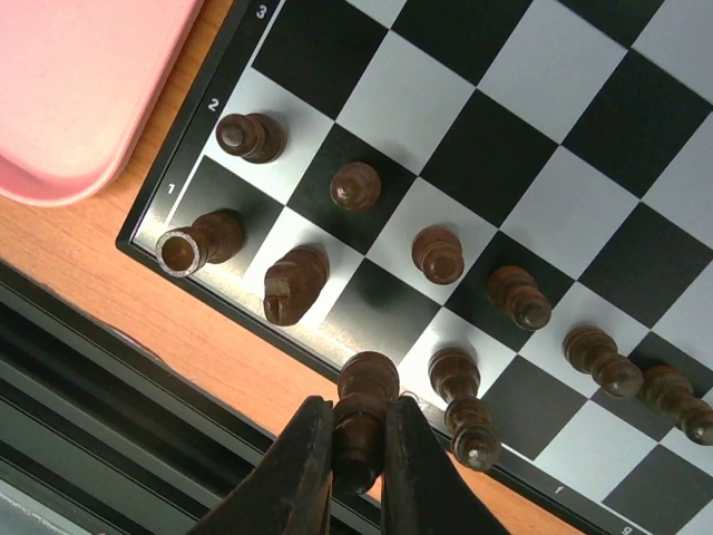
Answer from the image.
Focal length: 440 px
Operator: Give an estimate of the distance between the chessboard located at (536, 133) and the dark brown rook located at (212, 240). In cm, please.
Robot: Best guess: 10.5 centimeters.
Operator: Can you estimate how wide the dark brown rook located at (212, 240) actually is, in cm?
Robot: I'd say 1.1 centimeters.
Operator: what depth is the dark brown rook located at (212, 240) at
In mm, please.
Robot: Its depth is about 133 millimeters.
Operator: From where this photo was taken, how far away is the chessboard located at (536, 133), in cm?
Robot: Looks like 13.5 centimeters.
